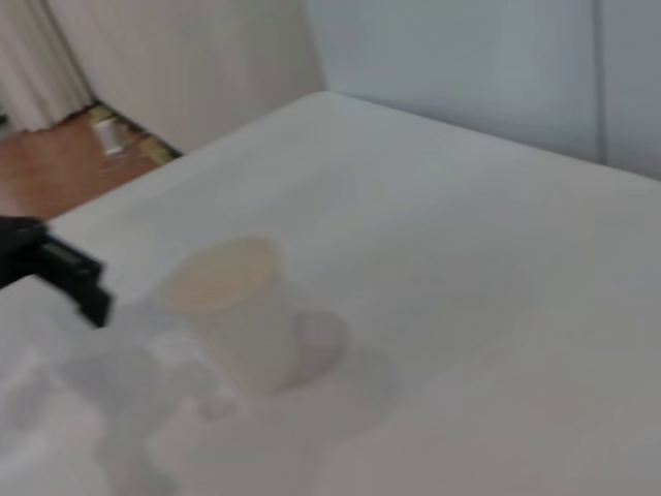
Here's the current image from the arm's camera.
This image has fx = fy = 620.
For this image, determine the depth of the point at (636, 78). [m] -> 0.433m
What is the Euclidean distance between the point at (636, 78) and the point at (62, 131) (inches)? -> 118.7in
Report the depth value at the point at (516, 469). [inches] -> 11.6in
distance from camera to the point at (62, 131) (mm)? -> 3002mm
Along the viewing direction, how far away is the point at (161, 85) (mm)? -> 1805mm
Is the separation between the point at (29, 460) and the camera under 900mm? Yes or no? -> yes
